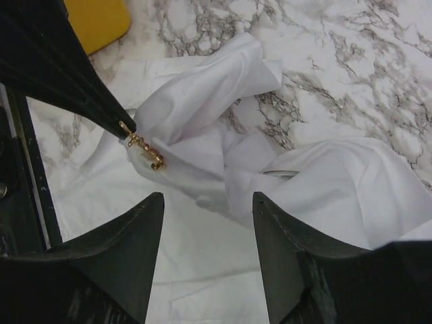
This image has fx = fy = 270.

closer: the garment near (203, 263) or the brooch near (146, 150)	the brooch
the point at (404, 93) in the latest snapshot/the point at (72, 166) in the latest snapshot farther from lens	the point at (72, 166) in the latest snapshot
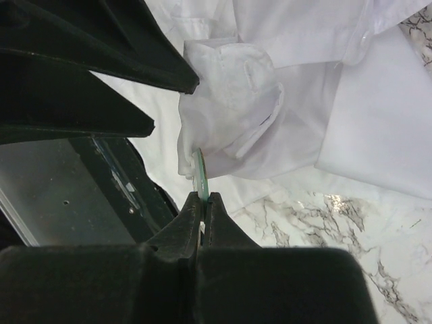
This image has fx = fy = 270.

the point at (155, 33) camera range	12.0 cm
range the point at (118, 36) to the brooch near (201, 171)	7.0 cm
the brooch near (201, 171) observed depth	13.7 cm
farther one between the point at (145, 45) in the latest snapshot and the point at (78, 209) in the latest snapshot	the point at (78, 209) in the latest snapshot
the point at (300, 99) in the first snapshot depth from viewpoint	39.8 cm
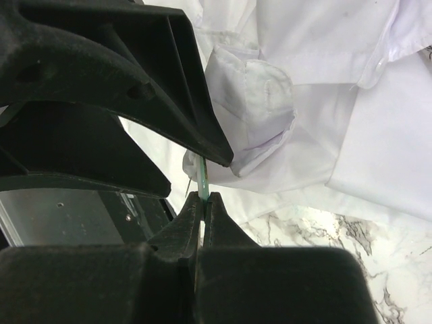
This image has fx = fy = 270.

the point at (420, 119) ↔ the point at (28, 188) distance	25.9 cm
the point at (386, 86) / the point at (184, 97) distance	17.2 cm
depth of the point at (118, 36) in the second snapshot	10.3 cm
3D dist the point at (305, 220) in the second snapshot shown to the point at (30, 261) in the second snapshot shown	31.1 cm
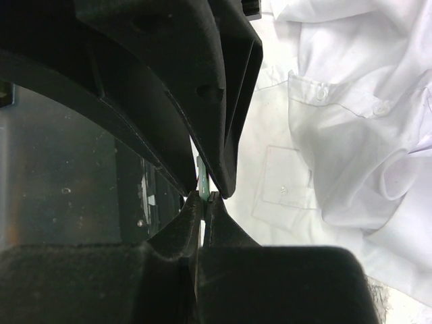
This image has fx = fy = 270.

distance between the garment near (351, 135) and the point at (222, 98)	17.2 cm
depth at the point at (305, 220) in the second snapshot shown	31.2 cm
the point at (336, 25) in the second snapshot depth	20.5 cm
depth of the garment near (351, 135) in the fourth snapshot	21.6 cm
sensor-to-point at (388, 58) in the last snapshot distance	27.8 cm
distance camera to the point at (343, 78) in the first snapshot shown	39.2 cm
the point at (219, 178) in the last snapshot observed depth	12.6 cm
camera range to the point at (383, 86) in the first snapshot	37.6 cm
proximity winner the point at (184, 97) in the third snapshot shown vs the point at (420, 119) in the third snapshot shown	the point at (184, 97) in the third snapshot shown
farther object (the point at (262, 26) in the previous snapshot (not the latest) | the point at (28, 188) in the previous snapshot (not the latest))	the point at (262, 26) in the previous snapshot (not the latest)
